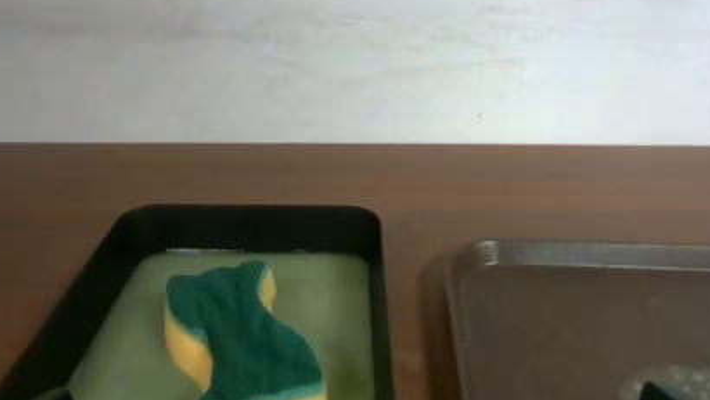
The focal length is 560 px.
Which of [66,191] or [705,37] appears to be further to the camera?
[705,37]

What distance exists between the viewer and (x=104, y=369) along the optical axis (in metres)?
0.323

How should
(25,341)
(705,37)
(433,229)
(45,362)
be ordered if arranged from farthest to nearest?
(705,37)
(433,229)
(25,341)
(45,362)

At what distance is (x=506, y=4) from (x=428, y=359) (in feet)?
1.262

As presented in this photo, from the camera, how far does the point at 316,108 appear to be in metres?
0.616

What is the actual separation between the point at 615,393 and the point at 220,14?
48.2cm

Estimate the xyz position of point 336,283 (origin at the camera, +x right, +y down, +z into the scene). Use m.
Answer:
(-0.013, 0.059, 0.398)

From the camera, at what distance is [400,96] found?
0.610m

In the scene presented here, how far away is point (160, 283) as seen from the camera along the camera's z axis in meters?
0.397

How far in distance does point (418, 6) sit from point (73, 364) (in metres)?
0.440

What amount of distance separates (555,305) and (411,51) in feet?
1.033

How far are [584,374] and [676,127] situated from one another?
423mm

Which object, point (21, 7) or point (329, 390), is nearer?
point (329, 390)

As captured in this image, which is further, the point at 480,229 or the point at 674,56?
the point at 674,56

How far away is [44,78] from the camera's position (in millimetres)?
599

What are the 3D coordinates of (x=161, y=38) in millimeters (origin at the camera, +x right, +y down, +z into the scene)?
(-196, -164, 580)

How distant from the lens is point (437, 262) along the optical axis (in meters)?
0.431

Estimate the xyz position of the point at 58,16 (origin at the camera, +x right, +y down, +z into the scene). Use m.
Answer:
(-0.297, -0.184, 0.569)

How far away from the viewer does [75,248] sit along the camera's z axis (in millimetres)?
444

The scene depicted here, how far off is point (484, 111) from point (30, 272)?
45.9 centimetres

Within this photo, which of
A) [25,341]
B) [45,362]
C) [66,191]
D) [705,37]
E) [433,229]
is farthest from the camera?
[705,37]

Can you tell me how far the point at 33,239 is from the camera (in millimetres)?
454

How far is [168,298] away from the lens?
0.334 m
